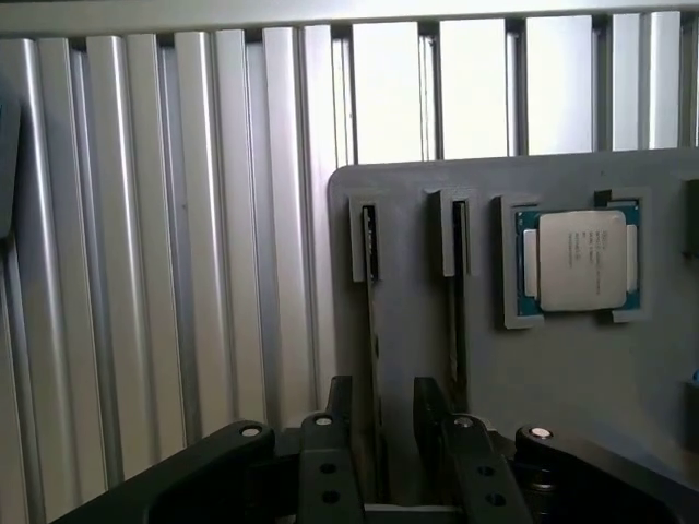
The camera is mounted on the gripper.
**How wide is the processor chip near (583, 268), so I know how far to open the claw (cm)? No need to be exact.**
roughly 4cm

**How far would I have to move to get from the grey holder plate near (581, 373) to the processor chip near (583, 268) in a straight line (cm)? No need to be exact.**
approx 5cm

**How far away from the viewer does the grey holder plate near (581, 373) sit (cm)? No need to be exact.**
Somewhere near 20cm.

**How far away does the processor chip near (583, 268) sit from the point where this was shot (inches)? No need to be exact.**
Estimated at 7in.

